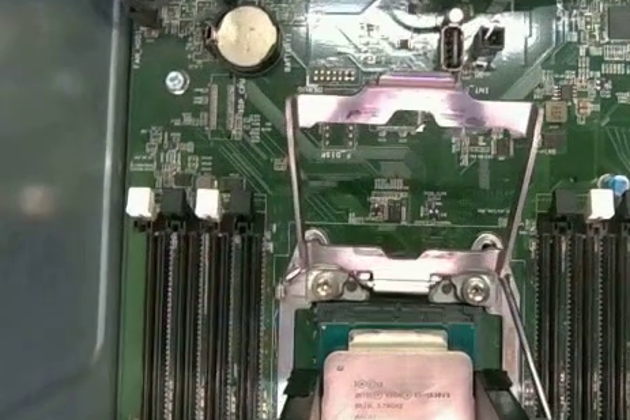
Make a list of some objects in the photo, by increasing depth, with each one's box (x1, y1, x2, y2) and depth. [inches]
- metal CPU socket bracket: [280, 73, 543, 351]; 6.5 in
- silver screw: [463, 276, 491, 304]; 6.5 in
- silver screw: [165, 71, 189, 95]; 6.9 in

